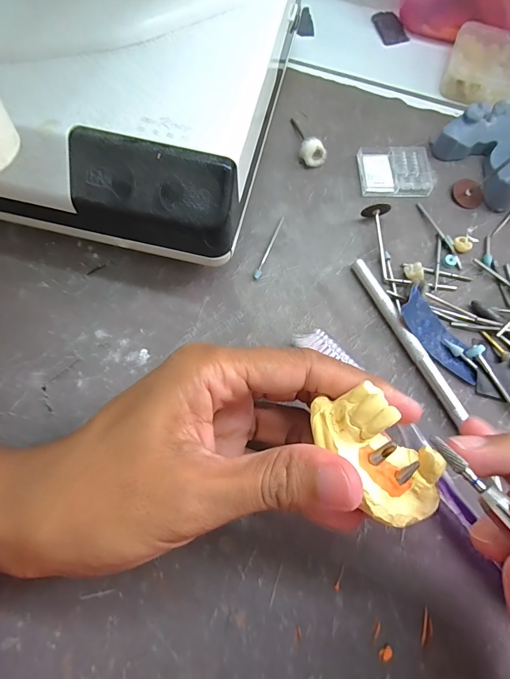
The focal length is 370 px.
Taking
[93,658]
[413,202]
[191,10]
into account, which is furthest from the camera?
[413,202]

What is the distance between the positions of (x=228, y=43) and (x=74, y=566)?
235mm

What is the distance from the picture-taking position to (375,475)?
12.1 cm

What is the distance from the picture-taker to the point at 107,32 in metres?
0.173

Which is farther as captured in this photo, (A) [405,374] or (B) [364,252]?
(B) [364,252]

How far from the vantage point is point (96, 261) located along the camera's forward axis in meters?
0.213

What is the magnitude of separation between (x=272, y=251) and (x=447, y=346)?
114 mm

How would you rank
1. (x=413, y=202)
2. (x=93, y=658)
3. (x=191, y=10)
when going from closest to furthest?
1. (x=93, y=658)
2. (x=191, y=10)
3. (x=413, y=202)

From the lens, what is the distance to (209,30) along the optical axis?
0.598ft

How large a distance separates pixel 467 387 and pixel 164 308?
174 millimetres

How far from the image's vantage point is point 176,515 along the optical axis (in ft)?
0.366

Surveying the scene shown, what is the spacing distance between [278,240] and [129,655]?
8.63 inches

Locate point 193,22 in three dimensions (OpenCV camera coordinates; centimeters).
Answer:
(-3.0, -15.7, 18.1)

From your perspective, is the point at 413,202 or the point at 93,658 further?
the point at 413,202

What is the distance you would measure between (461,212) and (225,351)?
19.5 cm

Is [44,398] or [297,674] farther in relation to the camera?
[44,398]

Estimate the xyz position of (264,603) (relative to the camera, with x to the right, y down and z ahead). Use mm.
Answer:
(4, 120, 166)

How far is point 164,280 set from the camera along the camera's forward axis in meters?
0.213

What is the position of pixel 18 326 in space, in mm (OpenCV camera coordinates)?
(-130, -7, 201)

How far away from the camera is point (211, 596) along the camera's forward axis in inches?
6.54

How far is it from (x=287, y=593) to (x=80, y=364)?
152 millimetres

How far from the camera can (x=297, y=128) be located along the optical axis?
250mm

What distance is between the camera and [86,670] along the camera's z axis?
0.155 metres
